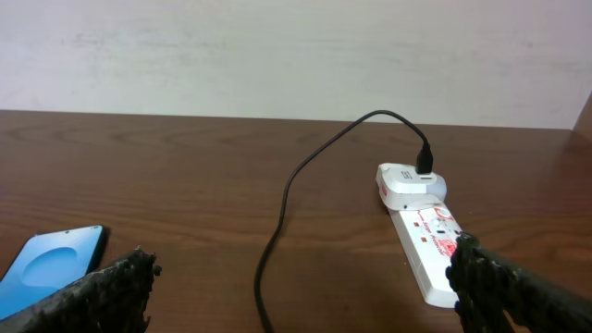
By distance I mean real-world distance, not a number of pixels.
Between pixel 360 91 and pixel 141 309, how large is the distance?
1.802 feet

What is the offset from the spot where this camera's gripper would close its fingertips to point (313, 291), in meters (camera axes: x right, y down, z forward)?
(0.018, 0.079, 0.173)

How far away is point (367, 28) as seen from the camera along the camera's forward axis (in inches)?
20.44

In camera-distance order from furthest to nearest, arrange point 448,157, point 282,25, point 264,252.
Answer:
point 282,25
point 448,157
point 264,252

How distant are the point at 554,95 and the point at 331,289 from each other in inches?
23.61

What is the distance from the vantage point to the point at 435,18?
50.6cm

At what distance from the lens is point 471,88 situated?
22.18 inches

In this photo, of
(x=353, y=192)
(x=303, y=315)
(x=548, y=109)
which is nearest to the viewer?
(x=303, y=315)

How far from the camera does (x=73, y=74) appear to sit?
0.594 metres

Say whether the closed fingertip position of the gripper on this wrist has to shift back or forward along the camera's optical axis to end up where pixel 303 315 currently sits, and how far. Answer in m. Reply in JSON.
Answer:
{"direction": "forward", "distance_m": 0.153}

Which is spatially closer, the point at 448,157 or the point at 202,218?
the point at 202,218

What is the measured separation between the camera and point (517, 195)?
0.402 m

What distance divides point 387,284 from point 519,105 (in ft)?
1.688

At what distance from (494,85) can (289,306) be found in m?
0.558

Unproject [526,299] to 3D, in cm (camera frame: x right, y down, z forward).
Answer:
(5.1, 3.0, 6.5)

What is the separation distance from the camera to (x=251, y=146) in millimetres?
486

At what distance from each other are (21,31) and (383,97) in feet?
2.280

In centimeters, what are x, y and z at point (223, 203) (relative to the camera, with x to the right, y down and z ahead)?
(-8.5, 4.7, 36.4)

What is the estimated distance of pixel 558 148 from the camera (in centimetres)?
52.3

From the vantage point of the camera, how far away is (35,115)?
555 mm

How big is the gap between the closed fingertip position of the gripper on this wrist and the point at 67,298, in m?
0.058

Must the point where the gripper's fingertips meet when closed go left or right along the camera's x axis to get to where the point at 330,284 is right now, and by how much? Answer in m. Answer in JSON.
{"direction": "right", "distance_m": 0.035}

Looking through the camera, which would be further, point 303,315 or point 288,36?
point 288,36

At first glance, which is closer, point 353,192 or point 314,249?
point 314,249

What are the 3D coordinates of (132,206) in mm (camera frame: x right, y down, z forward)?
(-189, 49, 353)

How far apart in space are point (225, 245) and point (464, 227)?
0.271m

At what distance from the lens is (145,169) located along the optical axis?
0.418 m
